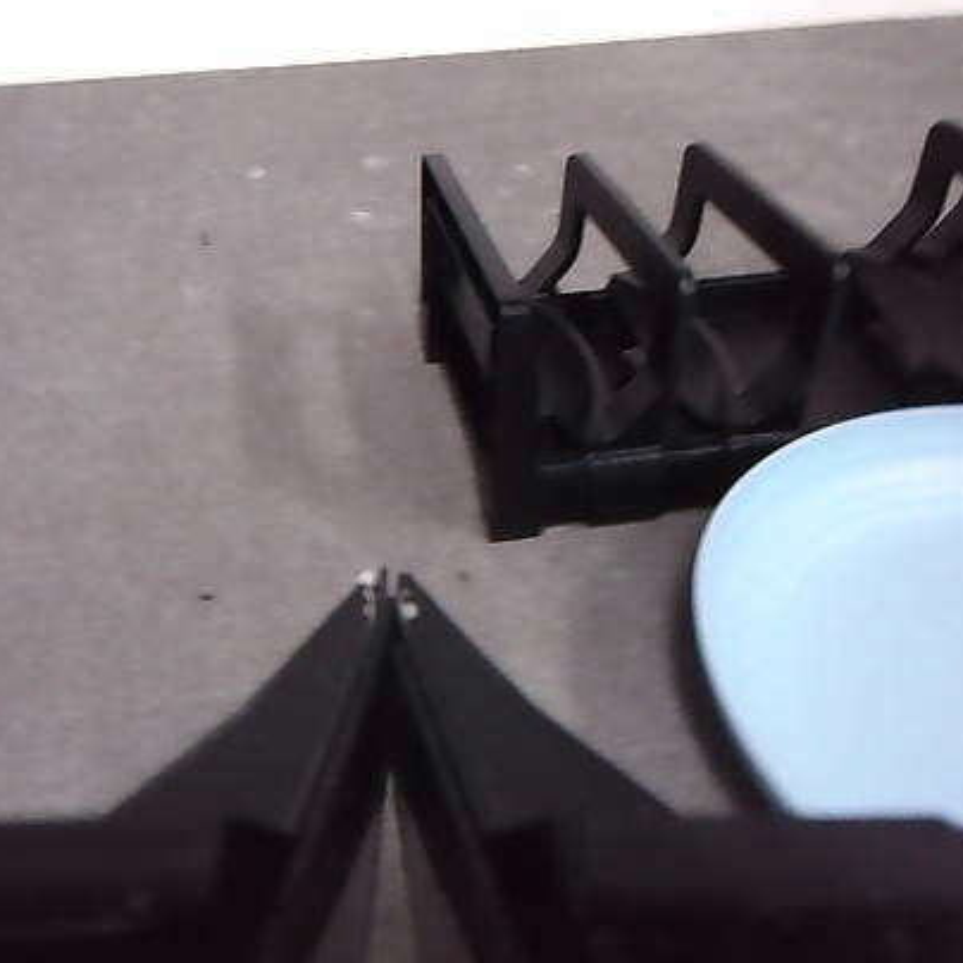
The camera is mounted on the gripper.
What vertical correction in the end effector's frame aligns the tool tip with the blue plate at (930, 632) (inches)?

down by 3.5 inches

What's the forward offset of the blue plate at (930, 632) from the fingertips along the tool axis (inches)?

5.6 inches

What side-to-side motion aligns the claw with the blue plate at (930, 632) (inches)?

right by 5.6 inches

